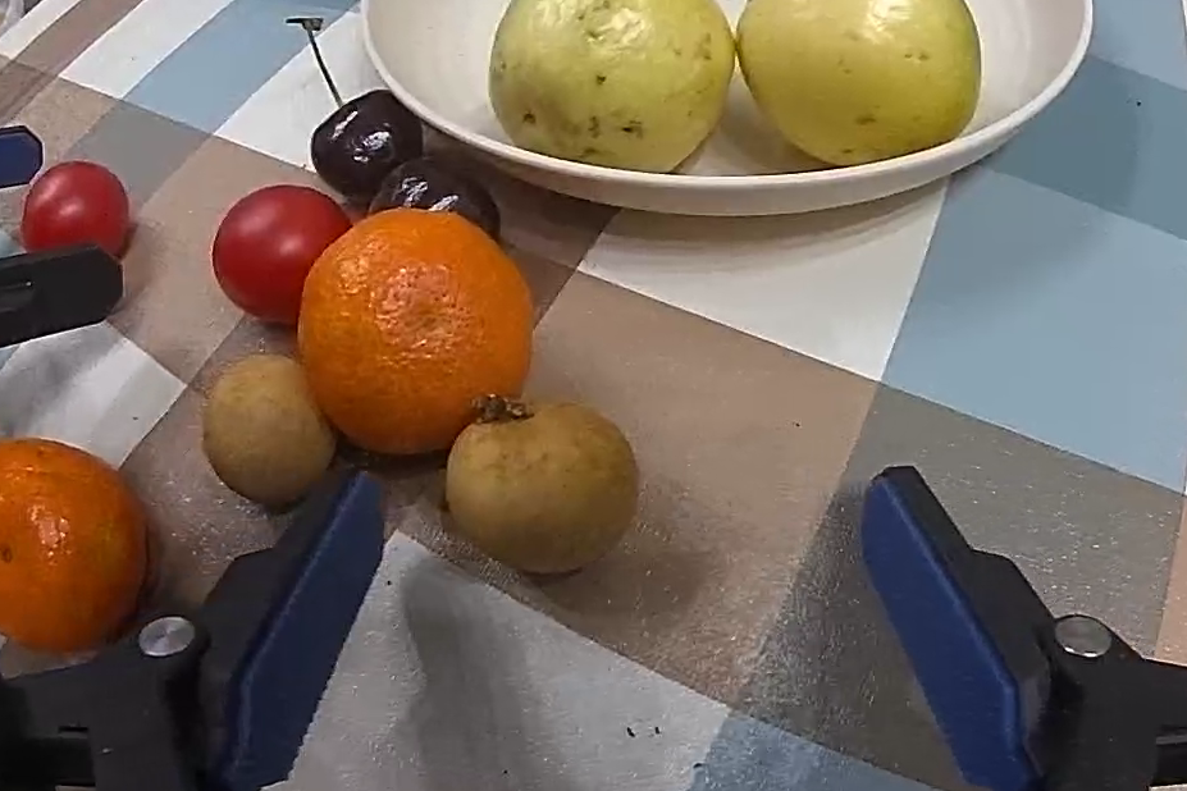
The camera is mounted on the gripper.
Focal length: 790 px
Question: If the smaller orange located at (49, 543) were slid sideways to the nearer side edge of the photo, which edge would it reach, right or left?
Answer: left

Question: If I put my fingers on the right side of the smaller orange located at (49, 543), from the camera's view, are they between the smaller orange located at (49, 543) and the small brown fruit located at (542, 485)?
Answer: yes

